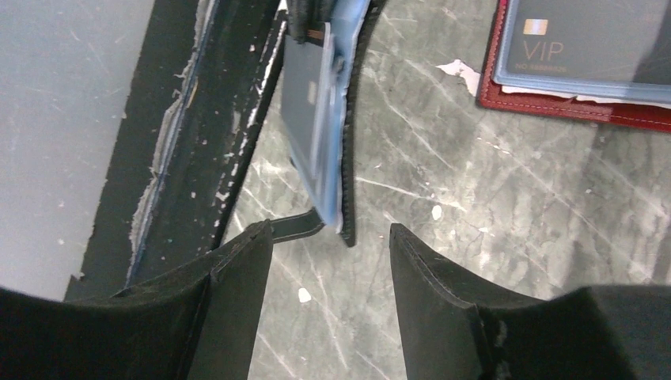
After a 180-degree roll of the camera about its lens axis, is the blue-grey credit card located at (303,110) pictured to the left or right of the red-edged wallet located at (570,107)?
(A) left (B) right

B

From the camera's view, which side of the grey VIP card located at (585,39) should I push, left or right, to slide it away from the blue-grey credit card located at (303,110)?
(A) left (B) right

A

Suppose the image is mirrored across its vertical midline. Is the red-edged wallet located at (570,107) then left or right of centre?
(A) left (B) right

A

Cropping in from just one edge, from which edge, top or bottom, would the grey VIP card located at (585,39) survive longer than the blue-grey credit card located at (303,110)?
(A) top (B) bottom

B

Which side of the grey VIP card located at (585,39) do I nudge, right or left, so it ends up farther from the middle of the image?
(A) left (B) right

A

